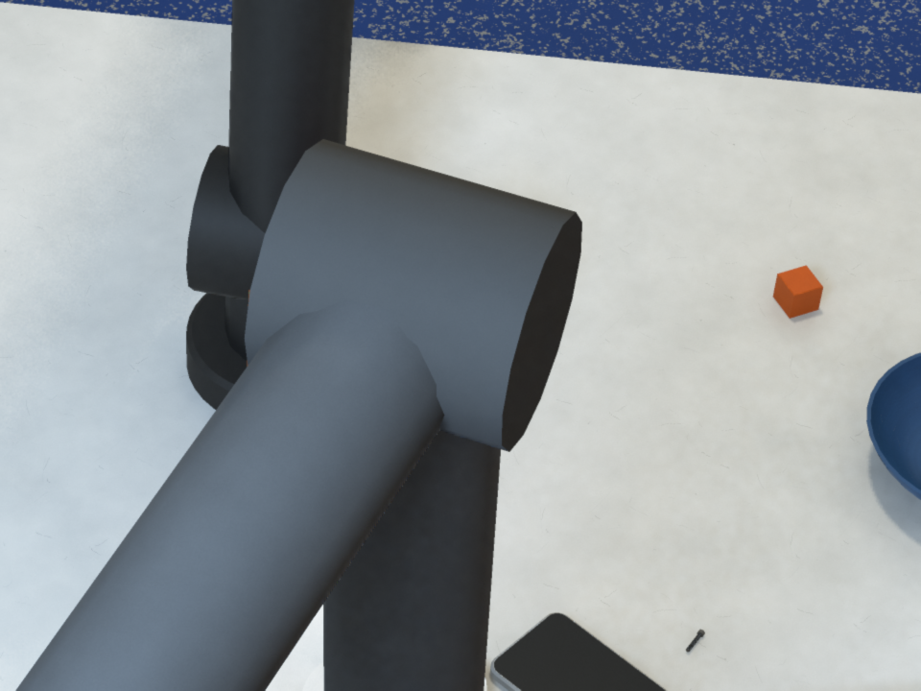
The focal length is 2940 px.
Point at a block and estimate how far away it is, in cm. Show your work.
Pixel: (797, 292)
Endpoints: (774, 298), (821, 284)
Size in pixels = √((821 − 774)² + (298 − 284)²) = 49 px
True size ≈ 3.7 cm
Depth = focal length × true size / size in pixels = 2940 × 3.7 / 49 = 222.0 cm
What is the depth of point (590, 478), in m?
2.040
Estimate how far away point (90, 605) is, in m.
1.068
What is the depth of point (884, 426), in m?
2.063
